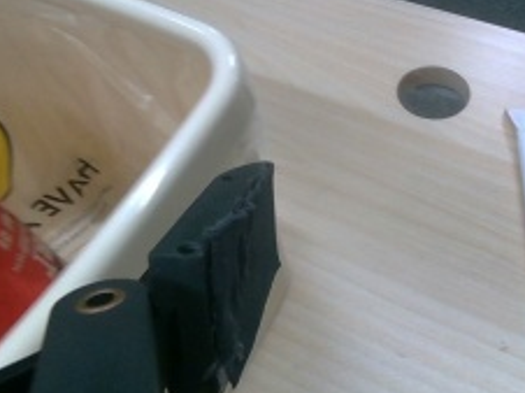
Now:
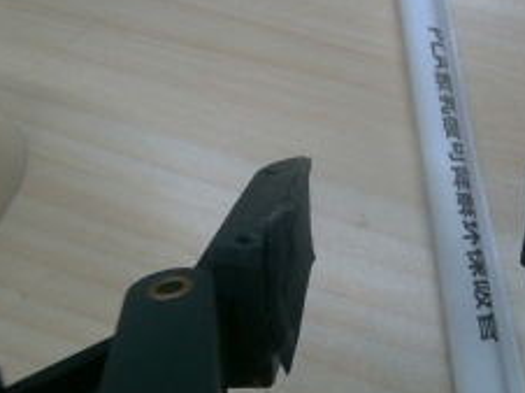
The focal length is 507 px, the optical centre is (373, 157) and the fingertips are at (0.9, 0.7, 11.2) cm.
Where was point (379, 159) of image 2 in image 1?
[513, 308]
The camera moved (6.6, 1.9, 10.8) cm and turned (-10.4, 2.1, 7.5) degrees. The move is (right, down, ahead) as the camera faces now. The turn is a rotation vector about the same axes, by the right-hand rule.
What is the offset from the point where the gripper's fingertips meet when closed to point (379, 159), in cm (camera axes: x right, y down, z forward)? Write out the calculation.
In image 1: (513, 308)
Lens distortion: small
With the camera's turn undone = (513, 308) rotated by (10.4, -2.1, -7.5) degrees = (501, 194)
Shift in x = 501 - 379 = 122 px
Pixels from centre = 501 - 373 = 128 px
Depth = (focal length * move right - pixels from centre * move ahead) / shift = (507 * 6.6 - 128 * 10.8) / 122 = (3346.2 - 1382.4) / 122 = 1963.8 / 122 = 16.1 cm
Right of the camera = (x - centre x) * depth / focal length = (379 - 373) * 16.1 / 507 = 0.2 cm
Down from the camera = (y - centre y) * depth / focal length = (159 - 157) * 16.1 / 507 = 0.1 cm
Offset = (right, down, depth) - fingertips = (0.2, 0.1, 16.1) - (0.9, 0.7, 11.2) = (-0.7, -0.6, 4.9) cm
Between the fingers? no
